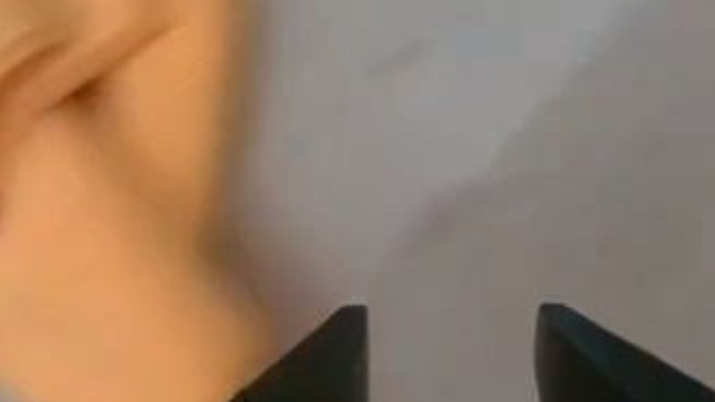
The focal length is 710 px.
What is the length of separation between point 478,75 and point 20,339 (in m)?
0.139

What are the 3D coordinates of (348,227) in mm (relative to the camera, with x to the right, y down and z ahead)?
(-2, 7, 191)

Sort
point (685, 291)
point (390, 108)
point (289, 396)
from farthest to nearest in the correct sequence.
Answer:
point (390, 108), point (685, 291), point (289, 396)

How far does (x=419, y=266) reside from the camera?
0.184 meters

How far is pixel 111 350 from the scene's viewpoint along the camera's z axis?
6.97 inches

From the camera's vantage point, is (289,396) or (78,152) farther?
(78,152)

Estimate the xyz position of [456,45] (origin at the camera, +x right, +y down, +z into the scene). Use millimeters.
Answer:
(25, -39, 178)

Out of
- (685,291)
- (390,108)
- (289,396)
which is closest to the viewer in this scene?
(289,396)

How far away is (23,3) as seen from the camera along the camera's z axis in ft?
0.605

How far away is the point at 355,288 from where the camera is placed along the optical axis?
0.190m

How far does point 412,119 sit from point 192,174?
6.1 cm

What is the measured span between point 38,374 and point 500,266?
0.125 meters

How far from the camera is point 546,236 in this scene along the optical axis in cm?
17.1

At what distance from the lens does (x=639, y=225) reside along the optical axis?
16.4cm

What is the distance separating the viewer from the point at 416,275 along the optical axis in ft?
0.603

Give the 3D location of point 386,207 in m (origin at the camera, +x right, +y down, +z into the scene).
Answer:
(0.008, 0.002, 0.186)

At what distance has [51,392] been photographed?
190 millimetres

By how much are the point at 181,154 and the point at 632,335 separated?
12.3 centimetres

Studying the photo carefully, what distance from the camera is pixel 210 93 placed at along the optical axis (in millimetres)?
192

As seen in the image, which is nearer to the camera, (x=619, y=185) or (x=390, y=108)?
(x=619, y=185)

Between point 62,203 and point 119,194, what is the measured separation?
0.047 feet

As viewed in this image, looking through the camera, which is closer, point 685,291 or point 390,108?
point 685,291

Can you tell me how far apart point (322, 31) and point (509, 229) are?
7.2cm
